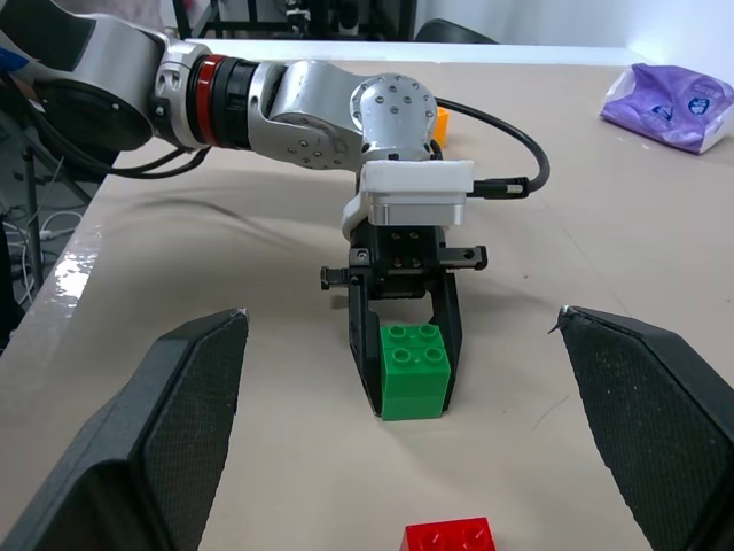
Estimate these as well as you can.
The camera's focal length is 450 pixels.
deeper object, the point at x=500, y=305 vs the point at x=142, y=226: the point at x=142, y=226
shallower of the point at x=189, y=431 and the point at x=405, y=410: the point at x=189, y=431
foreground pick, the point at x=179, y=95 vs the point at x=302, y=473: the point at x=302, y=473
real distance the point at x=142, y=226 to the point at x=302, y=473: 9.3 in
range to the point at x=380, y=468: 8.2 in
estimated 3D distance, the point at x=500, y=305 to the point at x=405, y=410: 4.2 in
